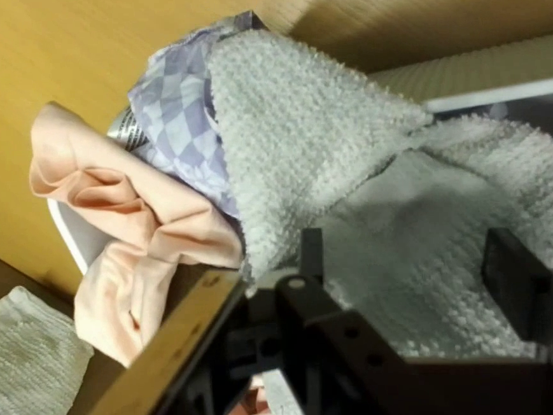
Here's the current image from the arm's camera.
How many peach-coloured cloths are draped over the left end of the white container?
There is one peach-coloured cloth draped there.

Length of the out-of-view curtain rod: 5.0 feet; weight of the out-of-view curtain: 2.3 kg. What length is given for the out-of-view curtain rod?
5.0 feet

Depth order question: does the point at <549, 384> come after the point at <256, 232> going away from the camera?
no

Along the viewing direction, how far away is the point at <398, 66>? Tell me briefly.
Depth: 33.6 cm.

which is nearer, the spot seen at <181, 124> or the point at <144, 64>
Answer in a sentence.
It looks like the spot seen at <181, 124> is nearer.

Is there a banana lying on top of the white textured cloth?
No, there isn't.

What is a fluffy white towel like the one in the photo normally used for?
It is normally used for drying or wiping things.

